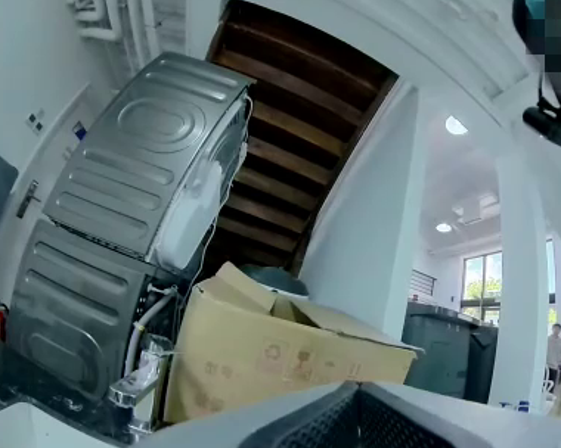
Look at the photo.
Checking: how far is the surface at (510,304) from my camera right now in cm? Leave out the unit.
74.4
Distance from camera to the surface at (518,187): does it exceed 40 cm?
Yes
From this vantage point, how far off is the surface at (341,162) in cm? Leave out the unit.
178.6
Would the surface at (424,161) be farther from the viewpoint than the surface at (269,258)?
No
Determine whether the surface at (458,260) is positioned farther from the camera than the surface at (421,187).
Yes
